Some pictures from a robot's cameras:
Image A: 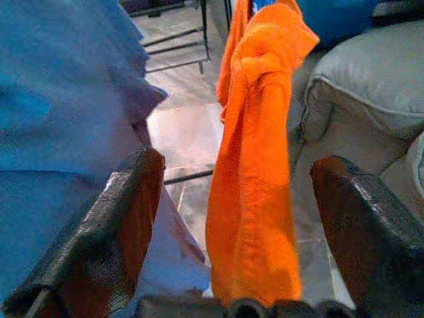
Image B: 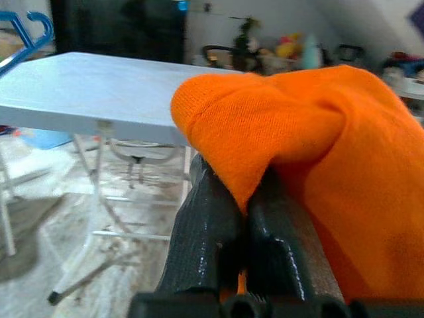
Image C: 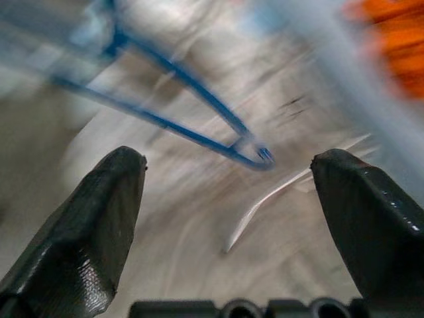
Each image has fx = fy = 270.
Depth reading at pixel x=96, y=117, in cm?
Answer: 91.6 centimetres
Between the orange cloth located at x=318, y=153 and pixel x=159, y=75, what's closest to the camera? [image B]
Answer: the orange cloth located at x=318, y=153
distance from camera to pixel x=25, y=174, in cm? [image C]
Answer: 79.0 centimetres
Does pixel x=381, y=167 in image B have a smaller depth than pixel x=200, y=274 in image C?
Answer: yes
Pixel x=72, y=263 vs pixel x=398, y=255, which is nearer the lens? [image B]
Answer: pixel x=398, y=255
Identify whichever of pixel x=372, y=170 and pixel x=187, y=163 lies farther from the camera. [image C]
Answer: pixel x=187, y=163
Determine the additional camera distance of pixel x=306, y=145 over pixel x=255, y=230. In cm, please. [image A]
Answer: 55.7 centimetres
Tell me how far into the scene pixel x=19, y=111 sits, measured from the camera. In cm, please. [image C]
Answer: 83.5 centimetres
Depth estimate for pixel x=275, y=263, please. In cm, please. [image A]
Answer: 9.7 centimetres
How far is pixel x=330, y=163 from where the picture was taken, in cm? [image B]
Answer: 7.7 centimetres
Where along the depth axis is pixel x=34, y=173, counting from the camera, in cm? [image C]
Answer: 79.8 centimetres
